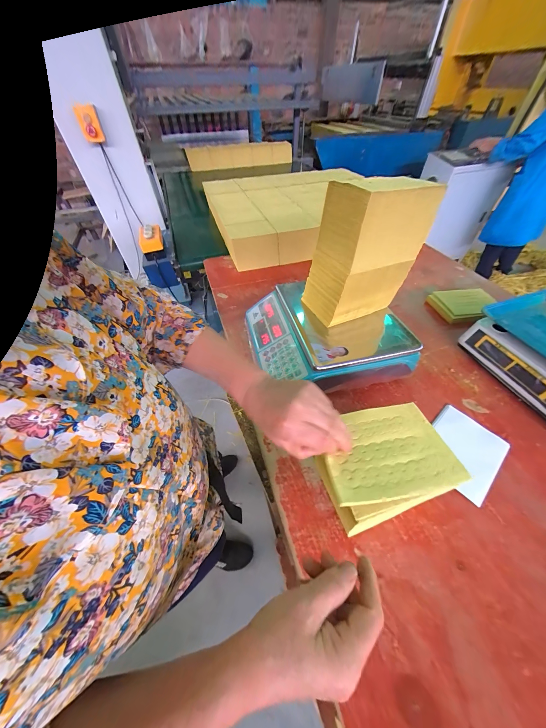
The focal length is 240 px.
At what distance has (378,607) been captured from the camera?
210 mm

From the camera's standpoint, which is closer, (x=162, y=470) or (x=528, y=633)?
(x=162, y=470)

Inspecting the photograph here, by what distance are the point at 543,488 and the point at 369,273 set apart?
18.28 inches

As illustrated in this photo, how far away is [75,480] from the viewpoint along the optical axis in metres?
0.152

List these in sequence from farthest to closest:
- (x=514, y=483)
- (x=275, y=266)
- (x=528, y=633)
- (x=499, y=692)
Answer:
(x=275, y=266) → (x=514, y=483) → (x=528, y=633) → (x=499, y=692)

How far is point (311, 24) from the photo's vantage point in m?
1.536

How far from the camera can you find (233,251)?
854 mm

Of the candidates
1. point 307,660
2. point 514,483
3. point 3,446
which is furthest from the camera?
point 514,483

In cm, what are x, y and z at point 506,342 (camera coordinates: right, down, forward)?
(49.7, -4.6, 51.7)

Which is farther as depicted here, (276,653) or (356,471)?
(356,471)

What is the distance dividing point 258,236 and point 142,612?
33.84 inches

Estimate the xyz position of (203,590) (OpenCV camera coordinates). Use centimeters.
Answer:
(-26.7, 87.3, 93.6)

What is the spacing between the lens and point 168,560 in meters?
0.244

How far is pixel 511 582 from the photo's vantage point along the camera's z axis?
12.83 inches

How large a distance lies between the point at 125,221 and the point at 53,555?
60.80 inches

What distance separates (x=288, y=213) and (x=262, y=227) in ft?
0.587

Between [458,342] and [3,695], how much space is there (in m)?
0.797

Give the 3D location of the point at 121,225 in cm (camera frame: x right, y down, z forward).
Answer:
(-79.5, -72.5, 127.1)

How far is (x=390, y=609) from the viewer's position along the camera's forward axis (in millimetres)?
309

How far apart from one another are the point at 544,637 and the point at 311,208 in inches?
44.47

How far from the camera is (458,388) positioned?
54.0cm

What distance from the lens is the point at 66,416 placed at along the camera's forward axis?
0.151m

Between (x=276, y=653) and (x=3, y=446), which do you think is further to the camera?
(x=276, y=653)
